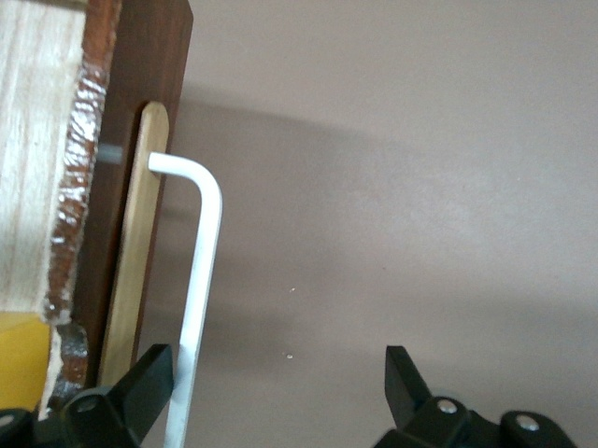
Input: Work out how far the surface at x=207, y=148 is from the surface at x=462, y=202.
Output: around 21.4 cm
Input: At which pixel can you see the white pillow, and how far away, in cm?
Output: not found
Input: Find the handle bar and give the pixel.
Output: x=198, y=279
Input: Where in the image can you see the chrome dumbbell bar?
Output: no chrome dumbbell bar in this image
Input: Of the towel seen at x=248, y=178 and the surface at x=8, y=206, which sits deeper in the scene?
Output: not found
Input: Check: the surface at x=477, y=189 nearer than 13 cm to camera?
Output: nope
